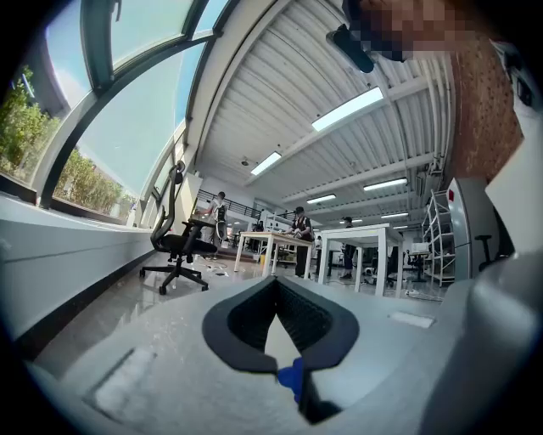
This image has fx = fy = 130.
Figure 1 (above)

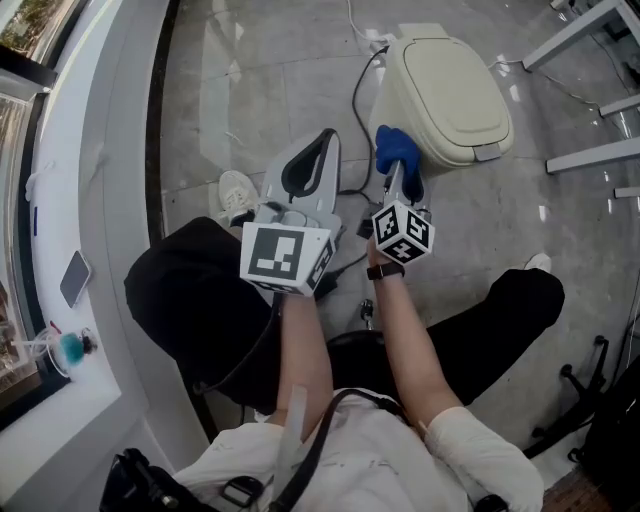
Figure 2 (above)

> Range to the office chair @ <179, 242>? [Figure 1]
Looks like 0.89 m.
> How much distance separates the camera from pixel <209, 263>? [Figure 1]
That's 2.27 m.
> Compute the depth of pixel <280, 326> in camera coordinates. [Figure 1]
Somewhere near 0.69 m.
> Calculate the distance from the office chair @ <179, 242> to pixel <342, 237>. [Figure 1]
About 1.31 m.
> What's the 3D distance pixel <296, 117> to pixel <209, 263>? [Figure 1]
About 3.23 m.
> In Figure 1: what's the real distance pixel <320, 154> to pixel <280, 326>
Close to 3.22 m.
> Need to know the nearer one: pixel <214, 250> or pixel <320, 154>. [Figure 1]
Pixel <214, 250>, by the look of it.
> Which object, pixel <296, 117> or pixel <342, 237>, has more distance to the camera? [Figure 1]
My answer is pixel <296, 117>.
